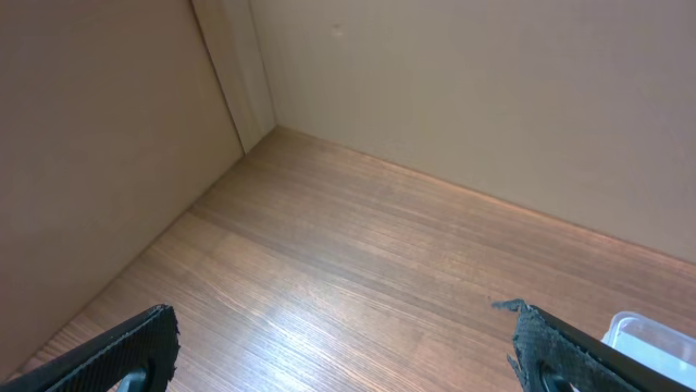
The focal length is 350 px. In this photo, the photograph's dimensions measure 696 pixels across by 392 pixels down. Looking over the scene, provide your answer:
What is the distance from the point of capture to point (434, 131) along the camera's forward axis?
598mm

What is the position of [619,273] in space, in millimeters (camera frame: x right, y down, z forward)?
(399, 114, 516)

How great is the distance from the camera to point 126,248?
0.593 metres

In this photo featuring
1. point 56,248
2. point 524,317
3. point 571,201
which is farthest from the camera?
point 571,201

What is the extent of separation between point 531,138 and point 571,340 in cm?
50.4

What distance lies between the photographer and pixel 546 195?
56.7 cm

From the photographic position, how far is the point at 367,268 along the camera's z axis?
0.555 m

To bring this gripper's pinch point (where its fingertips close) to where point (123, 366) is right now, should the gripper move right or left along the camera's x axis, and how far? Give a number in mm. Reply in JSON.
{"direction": "left", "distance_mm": 46}

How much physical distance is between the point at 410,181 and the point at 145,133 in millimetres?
458

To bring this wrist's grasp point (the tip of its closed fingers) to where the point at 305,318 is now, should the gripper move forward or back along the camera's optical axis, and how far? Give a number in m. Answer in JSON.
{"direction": "forward", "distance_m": 0.413}

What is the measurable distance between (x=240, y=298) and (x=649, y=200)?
1.974ft

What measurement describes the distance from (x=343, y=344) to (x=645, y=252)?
0.480m

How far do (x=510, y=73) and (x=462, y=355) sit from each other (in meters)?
0.375

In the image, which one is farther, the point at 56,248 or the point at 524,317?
the point at 56,248

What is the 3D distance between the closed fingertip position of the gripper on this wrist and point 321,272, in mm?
469

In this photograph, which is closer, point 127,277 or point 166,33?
point 166,33

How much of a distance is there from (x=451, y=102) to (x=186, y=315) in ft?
1.685

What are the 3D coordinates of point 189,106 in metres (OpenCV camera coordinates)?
(-0.273, -0.155, 0.601)

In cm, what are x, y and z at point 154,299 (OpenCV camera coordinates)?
(-30.3, 16.1, 54.7)

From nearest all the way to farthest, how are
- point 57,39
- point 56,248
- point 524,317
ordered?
point 524,317 < point 57,39 < point 56,248

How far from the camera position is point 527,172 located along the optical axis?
555mm

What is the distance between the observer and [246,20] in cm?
63.3

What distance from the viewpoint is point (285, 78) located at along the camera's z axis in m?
0.699

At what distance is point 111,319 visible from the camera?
529 millimetres

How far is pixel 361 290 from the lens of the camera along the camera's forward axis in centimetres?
53.1

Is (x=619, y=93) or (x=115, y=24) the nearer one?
(x=619, y=93)

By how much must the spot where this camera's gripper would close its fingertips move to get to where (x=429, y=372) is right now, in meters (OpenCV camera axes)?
(0.103, 0.191, 0.353)
